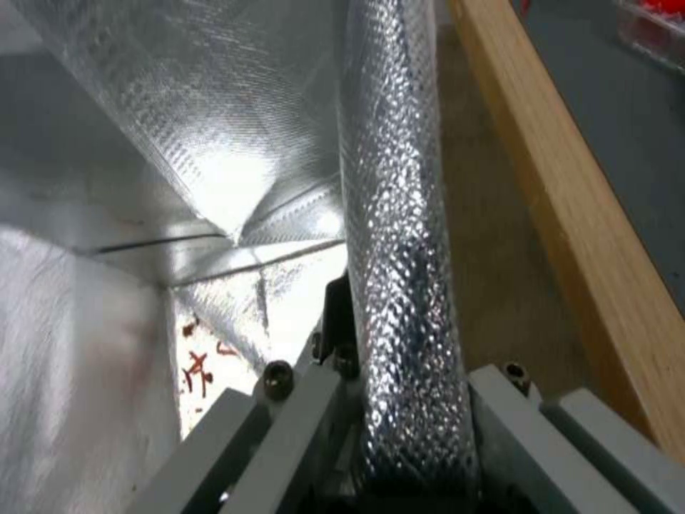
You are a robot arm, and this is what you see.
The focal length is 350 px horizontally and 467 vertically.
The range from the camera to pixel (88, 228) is 21.1 cm.
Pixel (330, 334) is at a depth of 10.8 cm.
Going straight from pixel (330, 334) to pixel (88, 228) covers 18.6 cm.
